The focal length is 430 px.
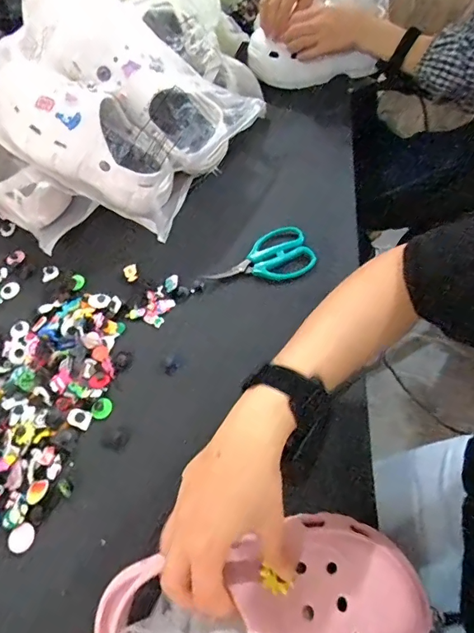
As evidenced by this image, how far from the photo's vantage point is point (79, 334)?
567mm

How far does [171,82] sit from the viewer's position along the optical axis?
57.6cm

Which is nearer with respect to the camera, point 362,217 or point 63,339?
point 63,339

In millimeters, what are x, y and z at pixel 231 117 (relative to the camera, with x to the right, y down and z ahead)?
(-8, -299, 634)

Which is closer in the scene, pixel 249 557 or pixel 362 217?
pixel 249 557

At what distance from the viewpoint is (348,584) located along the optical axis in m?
0.338

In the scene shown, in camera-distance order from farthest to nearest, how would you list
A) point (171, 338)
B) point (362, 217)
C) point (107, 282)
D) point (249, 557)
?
point (362, 217)
point (107, 282)
point (171, 338)
point (249, 557)

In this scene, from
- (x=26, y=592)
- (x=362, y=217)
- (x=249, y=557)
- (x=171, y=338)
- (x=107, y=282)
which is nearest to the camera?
(x=249, y=557)

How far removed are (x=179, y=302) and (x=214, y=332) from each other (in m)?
0.065

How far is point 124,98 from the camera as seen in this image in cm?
57.1

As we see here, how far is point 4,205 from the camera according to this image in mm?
669

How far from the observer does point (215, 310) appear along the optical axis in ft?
1.884

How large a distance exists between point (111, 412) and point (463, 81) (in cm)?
72.2

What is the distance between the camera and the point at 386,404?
1238mm

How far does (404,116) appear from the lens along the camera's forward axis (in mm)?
956

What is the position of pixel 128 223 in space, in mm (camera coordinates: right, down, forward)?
(-165, -142, 652)

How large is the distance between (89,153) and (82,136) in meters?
0.023

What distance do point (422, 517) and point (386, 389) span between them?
2.172 ft

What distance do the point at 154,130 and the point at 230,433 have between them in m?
0.464

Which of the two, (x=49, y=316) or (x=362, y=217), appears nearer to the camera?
(x=49, y=316)

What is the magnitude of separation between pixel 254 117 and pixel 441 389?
94.8 cm

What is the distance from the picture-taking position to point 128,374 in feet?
1.778

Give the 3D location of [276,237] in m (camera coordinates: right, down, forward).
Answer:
(0.056, -0.111, 0.602)
